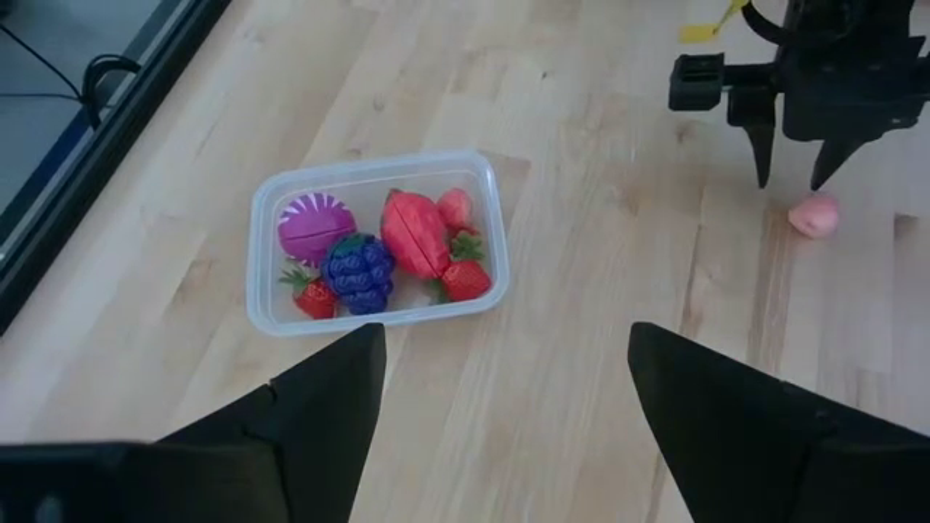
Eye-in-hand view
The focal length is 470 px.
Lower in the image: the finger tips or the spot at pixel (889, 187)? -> The finger tips.
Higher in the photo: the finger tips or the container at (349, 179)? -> The container at (349, 179).
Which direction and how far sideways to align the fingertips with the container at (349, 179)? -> Left by 9.8 cm.
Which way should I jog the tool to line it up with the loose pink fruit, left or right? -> Right.
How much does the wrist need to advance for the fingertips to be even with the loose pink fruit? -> 25.2 cm.
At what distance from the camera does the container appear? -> 34.5 cm.
